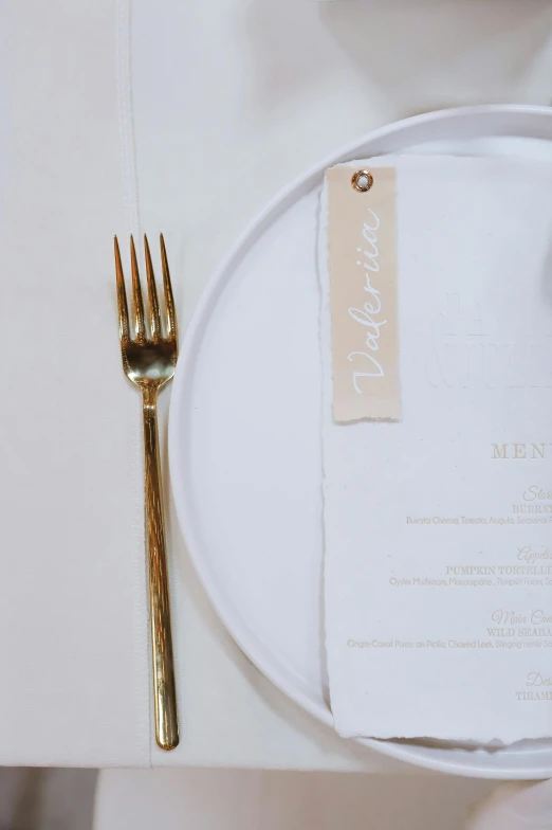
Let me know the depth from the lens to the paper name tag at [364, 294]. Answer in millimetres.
348mm.
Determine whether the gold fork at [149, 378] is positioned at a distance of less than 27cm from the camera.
Nope.
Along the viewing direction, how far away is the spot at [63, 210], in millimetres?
380mm.
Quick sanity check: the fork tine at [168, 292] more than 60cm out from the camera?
Nope.
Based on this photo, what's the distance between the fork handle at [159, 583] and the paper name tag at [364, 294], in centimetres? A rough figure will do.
14cm.
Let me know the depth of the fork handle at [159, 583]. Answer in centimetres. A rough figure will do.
35cm.
